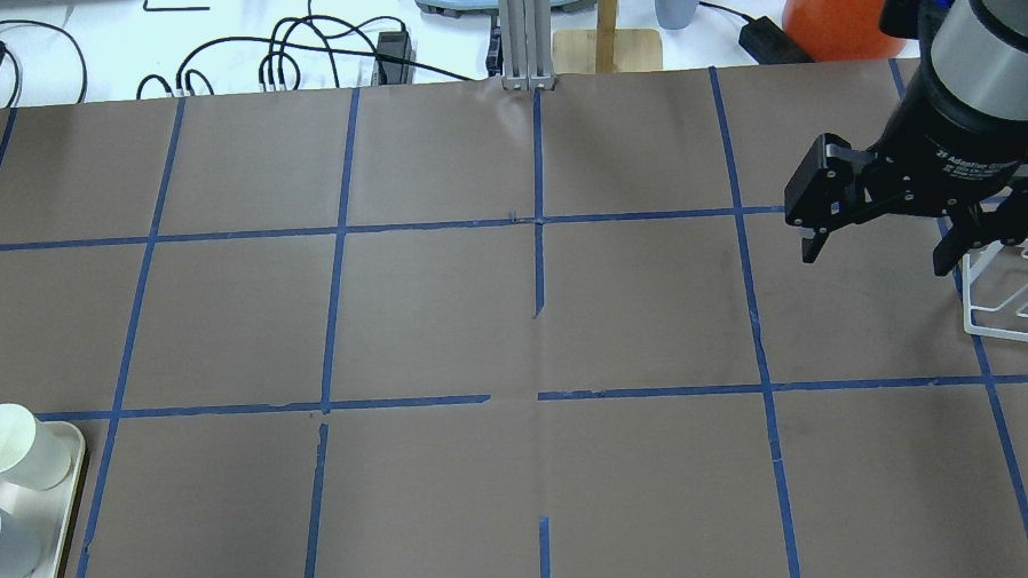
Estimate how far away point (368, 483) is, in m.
0.85
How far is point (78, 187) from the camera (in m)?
1.05
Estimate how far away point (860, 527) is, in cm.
80.5
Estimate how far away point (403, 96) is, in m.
1.09
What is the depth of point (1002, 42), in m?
0.36
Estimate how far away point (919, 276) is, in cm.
91.5
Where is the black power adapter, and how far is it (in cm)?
(766, 41), 115.6 cm
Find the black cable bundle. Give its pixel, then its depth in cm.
(387, 46), 121.2 cm
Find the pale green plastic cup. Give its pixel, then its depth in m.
(7, 441), 0.850 m
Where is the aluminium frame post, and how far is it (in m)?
(527, 23), 0.971 m
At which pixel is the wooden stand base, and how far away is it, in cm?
(605, 47), 113.9 cm
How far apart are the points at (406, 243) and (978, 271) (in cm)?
65.8
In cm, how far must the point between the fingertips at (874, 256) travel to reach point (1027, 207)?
10.3
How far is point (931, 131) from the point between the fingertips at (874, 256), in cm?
15.5
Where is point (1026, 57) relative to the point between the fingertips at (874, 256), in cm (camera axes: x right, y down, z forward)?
-2.1, -5.1, -20.6
